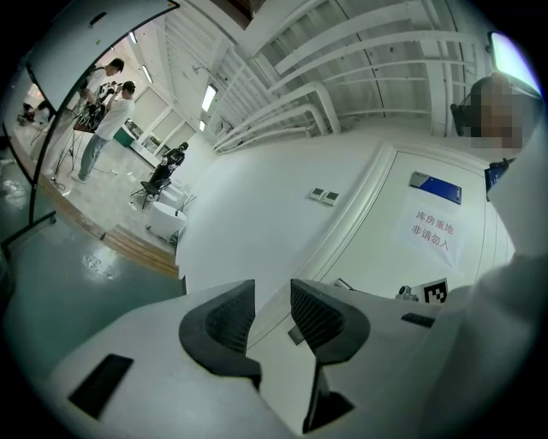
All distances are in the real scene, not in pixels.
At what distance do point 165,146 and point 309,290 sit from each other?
7.27 meters

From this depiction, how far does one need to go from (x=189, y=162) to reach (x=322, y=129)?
18.171 ft

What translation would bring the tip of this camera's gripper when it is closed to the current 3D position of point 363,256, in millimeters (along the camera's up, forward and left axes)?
(-112, 361, -374)

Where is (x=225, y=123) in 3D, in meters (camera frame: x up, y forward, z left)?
(2.633, 3.001, 1.318)

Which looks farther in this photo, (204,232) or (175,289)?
(204,232)

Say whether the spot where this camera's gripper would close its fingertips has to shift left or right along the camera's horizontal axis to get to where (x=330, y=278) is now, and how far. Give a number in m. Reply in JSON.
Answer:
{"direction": "right", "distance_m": 0.243}

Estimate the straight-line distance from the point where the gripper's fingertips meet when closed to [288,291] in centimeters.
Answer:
53.9

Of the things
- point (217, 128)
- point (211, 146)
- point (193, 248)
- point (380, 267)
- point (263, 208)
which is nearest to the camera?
point (380, 267)

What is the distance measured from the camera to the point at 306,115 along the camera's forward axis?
1.19 metres

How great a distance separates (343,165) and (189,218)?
2.86 metres

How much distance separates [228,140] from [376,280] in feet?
13.91

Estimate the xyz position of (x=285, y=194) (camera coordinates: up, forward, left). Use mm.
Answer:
(187, 1008, -98)

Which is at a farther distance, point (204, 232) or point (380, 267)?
point (204, 232)

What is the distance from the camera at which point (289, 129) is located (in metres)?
1.43

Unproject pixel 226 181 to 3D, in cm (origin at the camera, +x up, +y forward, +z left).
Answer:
(66.6, 223.2, 84.9)

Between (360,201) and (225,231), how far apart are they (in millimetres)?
1159

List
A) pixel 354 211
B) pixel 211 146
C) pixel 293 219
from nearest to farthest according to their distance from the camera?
pixel 354 211, pixel 293 219, pixel 211 146

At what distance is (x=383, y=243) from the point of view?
444mm

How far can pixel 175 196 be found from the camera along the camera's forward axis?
2875 mm

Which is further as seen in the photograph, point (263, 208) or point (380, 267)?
point (263, 208)

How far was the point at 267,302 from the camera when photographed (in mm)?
571

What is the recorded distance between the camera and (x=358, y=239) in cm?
52.3

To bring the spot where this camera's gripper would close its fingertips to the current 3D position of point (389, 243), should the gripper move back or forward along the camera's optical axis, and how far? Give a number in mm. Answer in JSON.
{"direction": "forward", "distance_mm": 319}

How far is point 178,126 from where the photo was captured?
4263mm

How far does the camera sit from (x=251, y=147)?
8.741 ft

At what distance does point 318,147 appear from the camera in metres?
1.11

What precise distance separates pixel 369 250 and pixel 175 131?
7305mm
